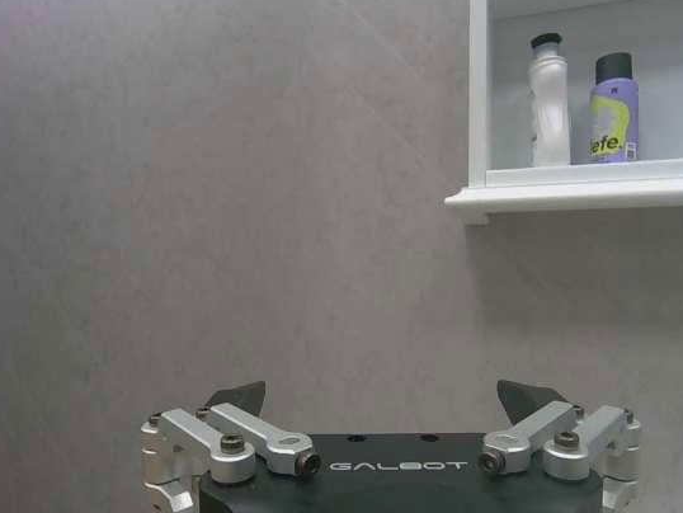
Q: How far into the scene is the cabinet seen at (608, 191), counting from the camera? (Unit: inches) Round it. Spell it out.
A: seventeen inches
Q: Which is farther away in this picture, pixel (26, 84) or pixel (598, 130)?
A: pixel (26, 84)
Q: What distance separates pixel (248, 311) from the camera? (Unit: inches) Round it. Spell it out.
A: twenty-eight inches
Q: i need the depth for pixel (337, 253)
(Unit: inches) Round it. Spell it out.
A: twenty-six inches
Q: How much further from the lens than pixel (583, 116) is pixel (132, 128)? (Unit: inches) Round it. Spell it out.
A: ten inches
Q: Determine the distance from the cabinet seen at (608, 191) to pixel (217, 111). (Unit: inches) Round it. Spell it out.
A: twenty-two inches
Q: From the camera, how far is pixel (217, 111)? (Unit: inches) Round it. Spell it out.
A: thirty inches
Q: Compute the norm of the vector from pixel (583, 116) to pixel (132, 128). (Unit: inches) Round it. Spell it out.
A: twenty-six inches
